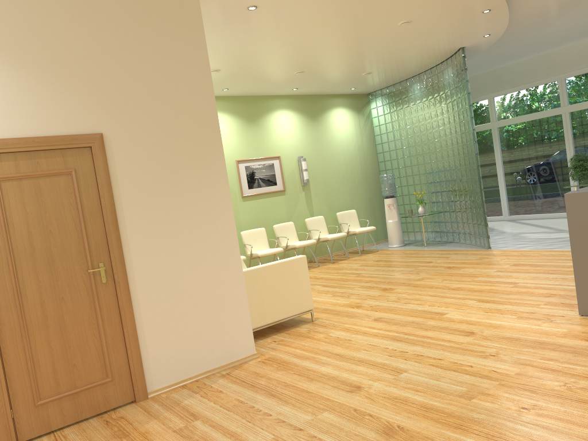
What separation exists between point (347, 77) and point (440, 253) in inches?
141

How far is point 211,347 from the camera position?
4400mm

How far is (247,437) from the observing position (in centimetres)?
314

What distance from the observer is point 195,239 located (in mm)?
4357

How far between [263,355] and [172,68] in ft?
8.76

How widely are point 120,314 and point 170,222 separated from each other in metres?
0.83

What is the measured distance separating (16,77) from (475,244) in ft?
25.2

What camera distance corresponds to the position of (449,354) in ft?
13.2

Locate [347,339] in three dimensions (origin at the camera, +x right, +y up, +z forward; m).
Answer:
(0.50, -1.12, 4.79)

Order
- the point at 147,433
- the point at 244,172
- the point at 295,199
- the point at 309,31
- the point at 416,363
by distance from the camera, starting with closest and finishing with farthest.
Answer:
the point at 147,433 < the point at 416,363 < the point at 309,31 < the point at 244,172 < the point at 295,199

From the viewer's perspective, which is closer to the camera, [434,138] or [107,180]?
[107,180]

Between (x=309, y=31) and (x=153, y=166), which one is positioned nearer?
(x=153, y=166)

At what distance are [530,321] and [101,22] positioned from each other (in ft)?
14.4

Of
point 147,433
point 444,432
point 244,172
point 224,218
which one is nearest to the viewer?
point 444,432

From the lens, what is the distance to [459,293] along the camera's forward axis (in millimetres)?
5886

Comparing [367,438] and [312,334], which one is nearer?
[367,438]

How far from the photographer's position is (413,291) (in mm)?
6325

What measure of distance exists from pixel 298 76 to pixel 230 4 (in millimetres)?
3666

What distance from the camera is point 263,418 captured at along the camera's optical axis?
11.0 ft

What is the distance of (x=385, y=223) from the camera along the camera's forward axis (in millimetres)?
11542

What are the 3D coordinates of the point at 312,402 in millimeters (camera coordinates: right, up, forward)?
(128, -1251, 3506)

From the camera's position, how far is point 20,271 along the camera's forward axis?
3580 mm

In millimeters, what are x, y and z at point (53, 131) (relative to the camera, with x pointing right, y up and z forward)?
(-1762, 651, 3734)
